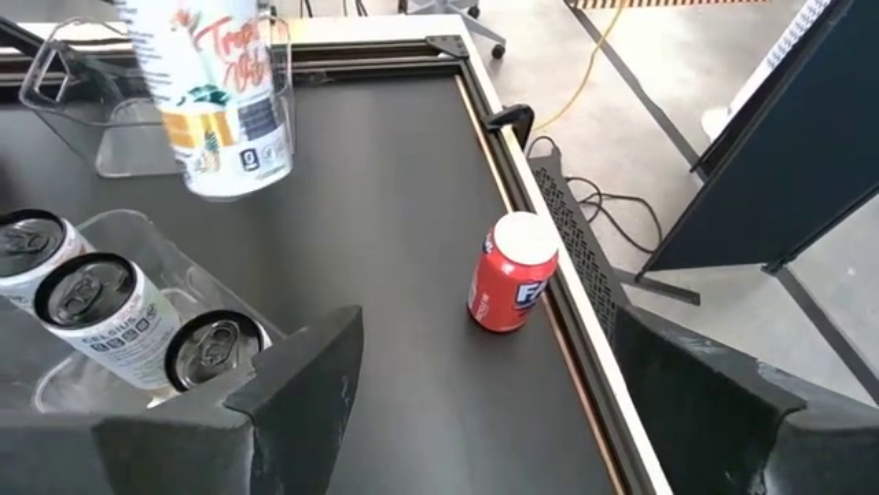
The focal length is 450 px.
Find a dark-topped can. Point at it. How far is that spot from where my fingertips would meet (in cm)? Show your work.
Where the fingertips would meet: pixel (489, 325), depth ≈ 10.9 cm
Dark-topped can: pixel (102, 307), depth ≈ 26.7 cm
Forward = object depth − fingertip depth = 26.7 − 10.9 = 15.8 cm
Right of the fingertips ≈ -22.0 cm
Down from the fingertips ≈ 1.6 cm
Distance = √(forward² + right² + down²) = √(15.8² + (-22.0)² + 1.6²) = 27.1 cm
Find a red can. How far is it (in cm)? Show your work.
Location: (517, 263)
Edges: (481, 256), (544, 288)
Apparent span = √((544 − 481)² + (288 − 256)²) = 71 px
True span ≈ 6.0 cm
Depth = focal length × true span ÷ apparent span = 450 × 6.0 ÷ 71 = 38.0 cm
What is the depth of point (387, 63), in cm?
67.5
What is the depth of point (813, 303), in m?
1.572
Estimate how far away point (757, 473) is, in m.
0.063
